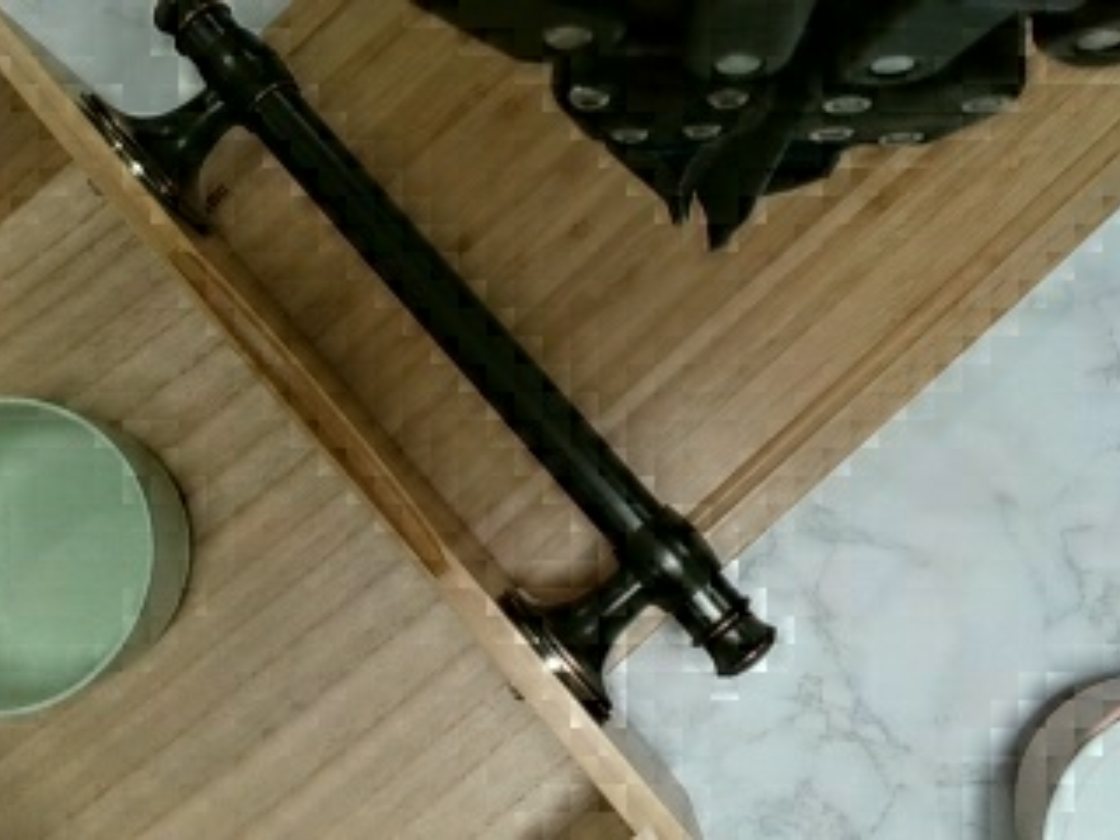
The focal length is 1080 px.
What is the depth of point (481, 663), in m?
0.42
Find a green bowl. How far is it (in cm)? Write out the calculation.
Pixel: (1, 554)
Edge pixels: (22, 400), (22, 712)
Apparent span = 712 − 400 = 312 px
Real span ≈ 11.3 cm
Depth = focal length × real span ÷ apparent span = 1080 × 11.3 ÷ 312 = 39.1 cm
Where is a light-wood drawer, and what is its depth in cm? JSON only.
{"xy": [309, 666], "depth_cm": 42.4}
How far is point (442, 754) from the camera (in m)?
0.42
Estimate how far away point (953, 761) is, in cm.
43.2
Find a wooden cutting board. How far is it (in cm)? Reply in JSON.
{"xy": [813, 330], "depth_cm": 43.7}
